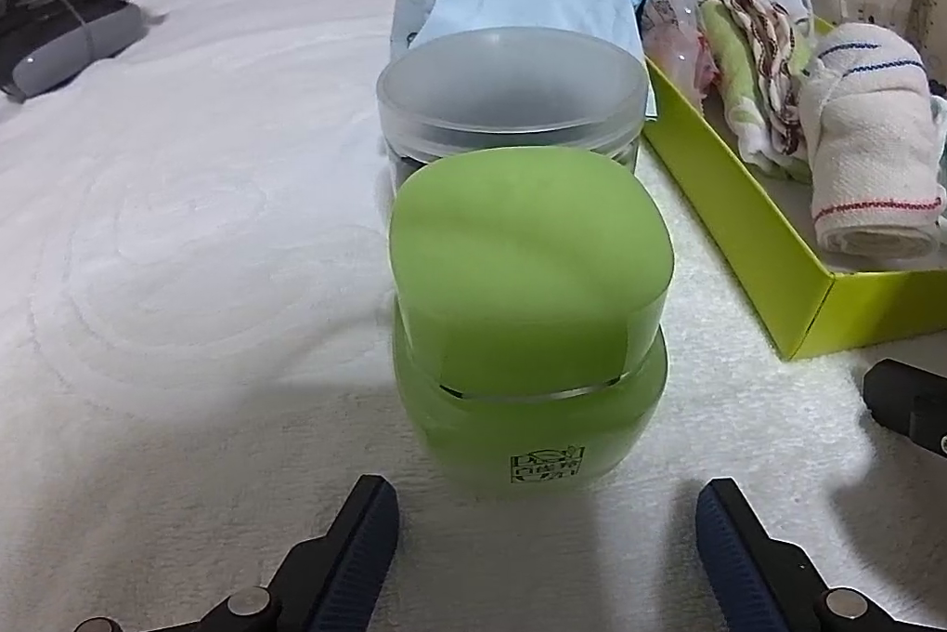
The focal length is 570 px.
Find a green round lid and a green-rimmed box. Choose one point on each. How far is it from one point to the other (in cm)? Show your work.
Green round lid: pixel (533, 264), depth ≈ 8.8 cm
Green-rimmed box: pixel (811, 306), depth ≈ 13.5 cm
Offset in the image plane ≈ 7.0 cm
Depth offset = 13.5 - 8.8 = 4.7 cm
Straight-line distance = sqrt(offset in the image plane^2 + depth offset^2) = sqrt(7.0^2 + 4.7^2) = 8.4 cm
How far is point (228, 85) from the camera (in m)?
0.26
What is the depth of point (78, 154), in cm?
22.0
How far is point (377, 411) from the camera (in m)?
0.14
